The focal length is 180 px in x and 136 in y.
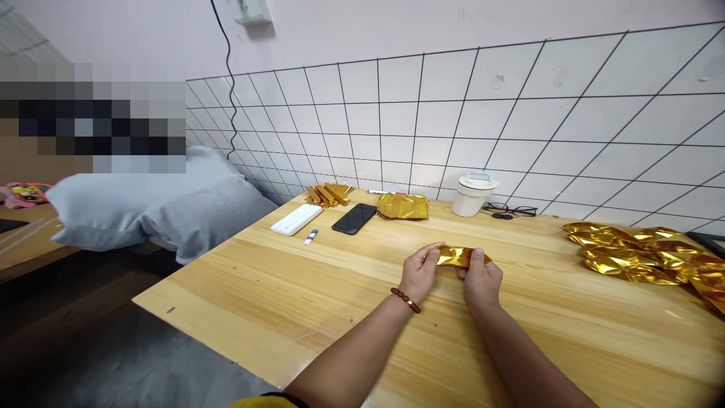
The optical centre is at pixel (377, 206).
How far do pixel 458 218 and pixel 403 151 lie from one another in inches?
12.26

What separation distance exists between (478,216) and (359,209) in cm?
36.6

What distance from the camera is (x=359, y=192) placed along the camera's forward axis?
678 millimetres

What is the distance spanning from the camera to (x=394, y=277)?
1.221ft

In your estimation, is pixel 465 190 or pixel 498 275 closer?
pixel 498 275

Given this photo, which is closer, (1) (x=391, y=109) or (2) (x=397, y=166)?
(1) (x=391, y=109)

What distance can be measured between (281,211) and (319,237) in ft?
0.706

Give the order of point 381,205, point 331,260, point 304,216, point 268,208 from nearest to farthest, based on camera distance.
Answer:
point 331,260 → point 304,216 → point 381,205 → point 268,208

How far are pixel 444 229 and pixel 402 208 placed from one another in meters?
0.143

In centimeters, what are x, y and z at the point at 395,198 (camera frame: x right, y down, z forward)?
(6.3, -3.5, 61.0)

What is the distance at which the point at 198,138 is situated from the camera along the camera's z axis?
832 millimetres

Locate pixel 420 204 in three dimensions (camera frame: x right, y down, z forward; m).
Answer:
(0.137, -0.005, 0.572)

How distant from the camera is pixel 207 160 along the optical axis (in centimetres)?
57.6

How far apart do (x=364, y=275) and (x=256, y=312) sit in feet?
0.676

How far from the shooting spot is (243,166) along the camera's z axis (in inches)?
35.62

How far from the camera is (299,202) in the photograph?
639 millimetres

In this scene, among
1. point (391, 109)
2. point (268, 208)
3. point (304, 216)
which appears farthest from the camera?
point (268, 208)

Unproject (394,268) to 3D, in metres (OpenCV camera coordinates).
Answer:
(0.038, 0.181, 0.391)

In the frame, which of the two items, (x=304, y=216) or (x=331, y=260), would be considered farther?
(x=304, y=216)

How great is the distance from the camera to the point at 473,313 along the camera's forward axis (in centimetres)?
27.9

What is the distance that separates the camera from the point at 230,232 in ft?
2.043

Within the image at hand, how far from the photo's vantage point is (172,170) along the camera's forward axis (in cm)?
60.2

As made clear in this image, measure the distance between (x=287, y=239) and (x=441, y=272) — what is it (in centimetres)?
39.8
